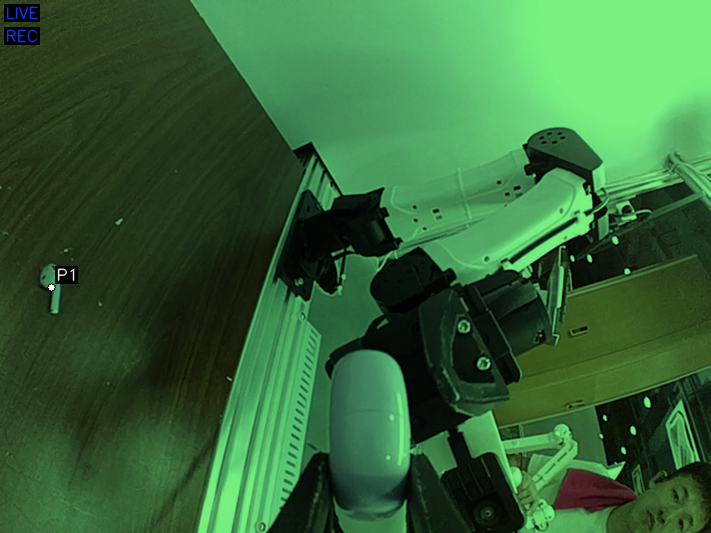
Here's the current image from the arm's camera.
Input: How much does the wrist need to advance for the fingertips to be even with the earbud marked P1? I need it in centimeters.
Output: 11.4 cm
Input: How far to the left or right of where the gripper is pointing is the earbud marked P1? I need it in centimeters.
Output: 22.4 cm left
